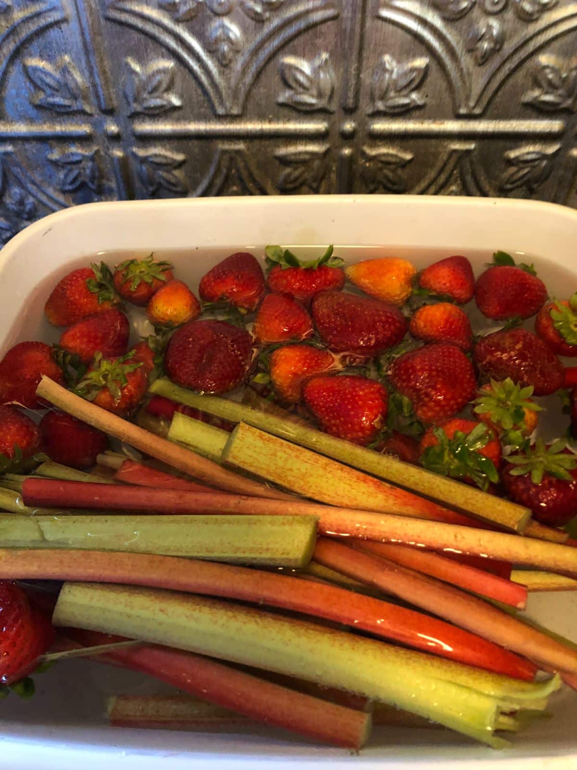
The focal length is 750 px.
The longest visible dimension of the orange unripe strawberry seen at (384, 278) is 37 mm.
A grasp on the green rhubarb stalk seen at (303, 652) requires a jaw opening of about 20 mm.
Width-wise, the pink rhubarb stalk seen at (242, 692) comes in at 16 mm.
